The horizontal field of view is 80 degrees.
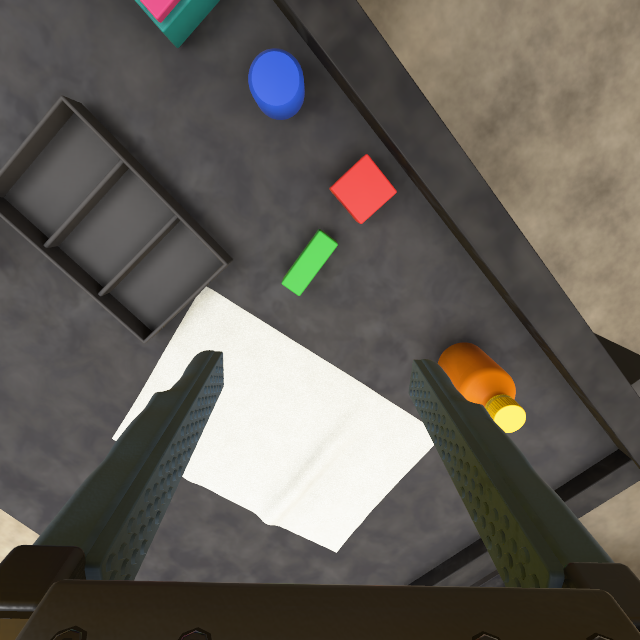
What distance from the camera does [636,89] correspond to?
3.434 feet

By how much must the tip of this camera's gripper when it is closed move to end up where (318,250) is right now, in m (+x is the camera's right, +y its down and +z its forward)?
(-0.001, -0.099, 0.254)

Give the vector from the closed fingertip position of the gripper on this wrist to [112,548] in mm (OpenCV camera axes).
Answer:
(-38, 20, -95)

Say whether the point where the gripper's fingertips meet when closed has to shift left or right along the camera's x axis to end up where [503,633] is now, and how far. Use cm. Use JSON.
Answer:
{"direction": "right", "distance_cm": 2.5}

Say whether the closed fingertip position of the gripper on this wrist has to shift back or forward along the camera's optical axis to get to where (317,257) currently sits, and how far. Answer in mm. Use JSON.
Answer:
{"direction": "forward", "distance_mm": 256}

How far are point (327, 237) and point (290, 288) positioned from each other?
0.231 feet

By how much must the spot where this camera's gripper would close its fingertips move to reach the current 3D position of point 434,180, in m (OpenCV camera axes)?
(0.119, -0.167, 0.228)

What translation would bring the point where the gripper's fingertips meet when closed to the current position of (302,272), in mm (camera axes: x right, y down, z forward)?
(-19, -76, 261)

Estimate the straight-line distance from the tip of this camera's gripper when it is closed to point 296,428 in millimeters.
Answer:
375

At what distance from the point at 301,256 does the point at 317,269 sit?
0.90 inches

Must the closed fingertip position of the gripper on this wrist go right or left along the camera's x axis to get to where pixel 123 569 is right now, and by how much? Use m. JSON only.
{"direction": "left", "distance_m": 0.038}

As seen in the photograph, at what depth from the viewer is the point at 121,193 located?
41.9 centimetres

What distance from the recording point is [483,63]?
102.0 centimetres

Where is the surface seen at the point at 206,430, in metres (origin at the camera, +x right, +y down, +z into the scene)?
(-0.154, 0.150, 0.519)

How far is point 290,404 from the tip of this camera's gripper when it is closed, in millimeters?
356

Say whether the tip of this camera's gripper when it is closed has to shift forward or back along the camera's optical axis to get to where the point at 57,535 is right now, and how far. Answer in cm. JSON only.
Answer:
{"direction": "back", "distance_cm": 9.5}

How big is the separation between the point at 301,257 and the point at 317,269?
0.073 feet

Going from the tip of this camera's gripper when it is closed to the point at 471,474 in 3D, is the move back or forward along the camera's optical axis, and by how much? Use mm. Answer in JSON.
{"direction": "back", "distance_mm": 62}

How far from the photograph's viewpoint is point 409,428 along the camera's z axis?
524 millimetres

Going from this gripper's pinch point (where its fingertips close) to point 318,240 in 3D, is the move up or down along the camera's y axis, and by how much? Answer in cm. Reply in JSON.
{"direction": "up", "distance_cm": 11.0}
